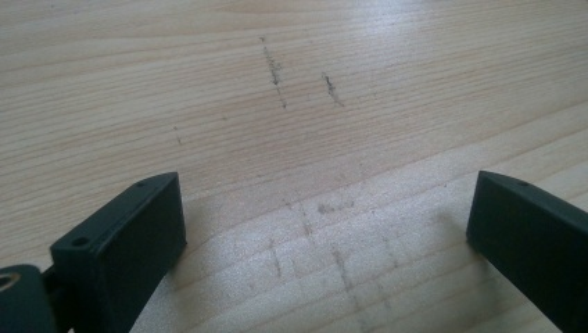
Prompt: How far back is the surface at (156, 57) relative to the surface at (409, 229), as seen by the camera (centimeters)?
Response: 3.5 centimeters

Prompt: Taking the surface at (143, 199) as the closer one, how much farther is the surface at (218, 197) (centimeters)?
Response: 3.3 centimeters

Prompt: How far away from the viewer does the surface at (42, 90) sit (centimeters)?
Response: 12.5 centimeters

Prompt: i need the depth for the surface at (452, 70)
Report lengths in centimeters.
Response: 12.9 centimeters

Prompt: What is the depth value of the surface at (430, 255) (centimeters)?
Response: 9.5 centimeters

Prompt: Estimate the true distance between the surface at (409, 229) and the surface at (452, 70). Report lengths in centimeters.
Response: 7.6 centimeters

